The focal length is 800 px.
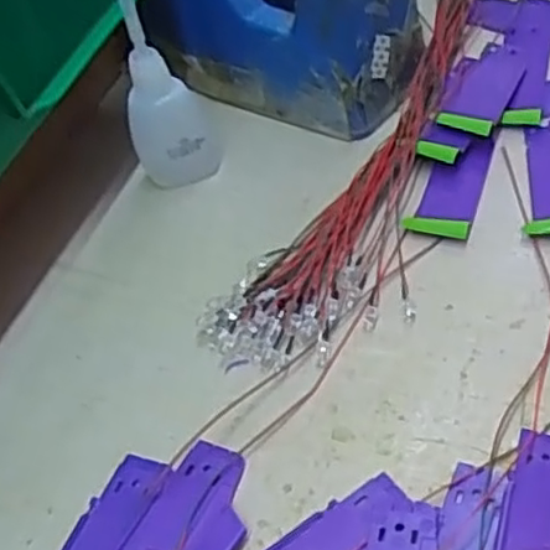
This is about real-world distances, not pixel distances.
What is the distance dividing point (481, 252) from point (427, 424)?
9.1 centimetres

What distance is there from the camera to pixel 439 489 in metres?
0.28

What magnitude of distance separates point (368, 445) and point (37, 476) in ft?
0.42

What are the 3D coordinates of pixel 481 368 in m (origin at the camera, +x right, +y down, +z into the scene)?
(0.082, 0.037, 0.312)

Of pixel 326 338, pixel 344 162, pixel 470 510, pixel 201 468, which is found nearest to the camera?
pixel 470 510

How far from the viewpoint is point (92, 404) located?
33.7 centimetres

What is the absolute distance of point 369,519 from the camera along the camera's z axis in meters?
0.27

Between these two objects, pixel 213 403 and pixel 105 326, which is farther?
pixel 105 326

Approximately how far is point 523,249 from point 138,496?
0.628 ft

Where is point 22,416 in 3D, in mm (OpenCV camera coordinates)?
(-99, 58, 337)

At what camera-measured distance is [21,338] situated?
14.26 inches

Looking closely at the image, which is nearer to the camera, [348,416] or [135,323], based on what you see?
[348,416]

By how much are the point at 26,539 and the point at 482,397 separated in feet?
0.58

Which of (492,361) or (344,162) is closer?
(492,361)

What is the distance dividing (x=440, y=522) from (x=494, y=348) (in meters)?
0.08

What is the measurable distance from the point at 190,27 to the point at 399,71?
0.11 metres

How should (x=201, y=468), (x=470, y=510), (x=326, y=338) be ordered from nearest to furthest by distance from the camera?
1. (x=470, y=510)
2. (x=201, y=468)
3. (x=326, y=338)

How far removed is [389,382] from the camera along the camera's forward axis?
316 millimetres

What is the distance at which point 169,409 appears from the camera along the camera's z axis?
0.33 metres

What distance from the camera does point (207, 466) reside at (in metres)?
0.30

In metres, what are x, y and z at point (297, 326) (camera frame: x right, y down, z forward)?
(0.010, 0.022, 0.334)

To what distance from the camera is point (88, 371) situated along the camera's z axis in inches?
13.69

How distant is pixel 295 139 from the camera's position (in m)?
0.42
